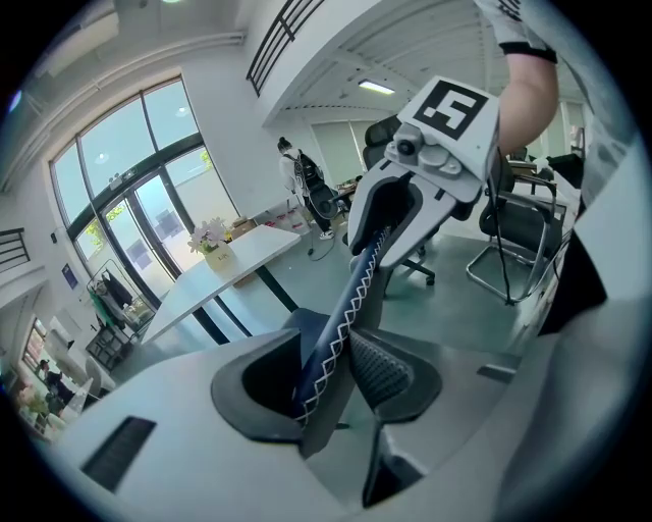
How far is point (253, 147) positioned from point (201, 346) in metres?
3.362

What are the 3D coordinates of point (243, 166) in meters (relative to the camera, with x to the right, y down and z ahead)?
(-1.532, -1.747, 2.514)

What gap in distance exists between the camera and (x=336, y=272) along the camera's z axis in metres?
1.602

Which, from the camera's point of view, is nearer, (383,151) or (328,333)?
(328,333)

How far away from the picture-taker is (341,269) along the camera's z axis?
1.618 metres

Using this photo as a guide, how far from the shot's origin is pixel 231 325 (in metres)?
1.394

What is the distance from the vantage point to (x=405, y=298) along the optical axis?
98.1 centimetres

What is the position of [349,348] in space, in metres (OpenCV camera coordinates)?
(0.017, 0.060, 0.091)

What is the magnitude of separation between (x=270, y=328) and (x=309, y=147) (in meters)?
3.750

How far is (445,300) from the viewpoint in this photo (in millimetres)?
831

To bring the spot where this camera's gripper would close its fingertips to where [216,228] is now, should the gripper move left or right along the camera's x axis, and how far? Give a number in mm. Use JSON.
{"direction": "left", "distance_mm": 429}

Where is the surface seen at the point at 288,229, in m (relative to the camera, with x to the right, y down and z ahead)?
(-0.652, -0.513, 2.819)

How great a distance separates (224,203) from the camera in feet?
8.745

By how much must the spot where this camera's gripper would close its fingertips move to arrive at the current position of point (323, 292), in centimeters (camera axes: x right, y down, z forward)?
(-0.8, 27.9, 131.8)

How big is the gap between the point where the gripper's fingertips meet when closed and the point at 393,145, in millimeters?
185

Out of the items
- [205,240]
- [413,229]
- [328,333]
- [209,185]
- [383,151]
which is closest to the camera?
[328,333]

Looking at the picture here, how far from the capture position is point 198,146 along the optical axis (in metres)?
2.051

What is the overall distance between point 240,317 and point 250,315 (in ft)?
0.396

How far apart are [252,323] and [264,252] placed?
1.190 meters

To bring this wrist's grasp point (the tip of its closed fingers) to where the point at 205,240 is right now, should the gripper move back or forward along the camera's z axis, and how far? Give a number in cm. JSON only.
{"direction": "forward", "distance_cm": 40.0}

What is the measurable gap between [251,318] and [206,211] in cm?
241.6

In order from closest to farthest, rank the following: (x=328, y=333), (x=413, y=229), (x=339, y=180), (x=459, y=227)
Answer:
(x=328, y=333), (x=413, y=229), (x=459, y=227), (x=339, y=180)

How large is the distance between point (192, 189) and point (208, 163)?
1.925 ft

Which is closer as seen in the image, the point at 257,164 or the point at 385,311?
the point at 385,311

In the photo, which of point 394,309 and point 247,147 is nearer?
point 394,309

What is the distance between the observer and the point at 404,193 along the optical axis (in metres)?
0.156

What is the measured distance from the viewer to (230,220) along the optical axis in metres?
2.807
